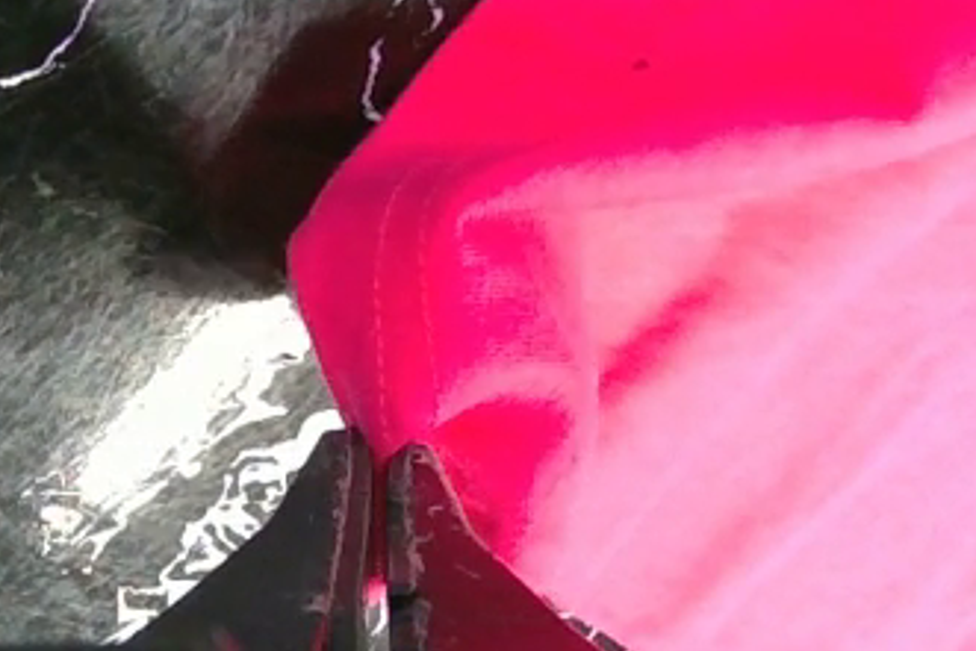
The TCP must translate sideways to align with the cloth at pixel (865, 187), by 4 inches right.
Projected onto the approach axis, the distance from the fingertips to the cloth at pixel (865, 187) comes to 3 inches.
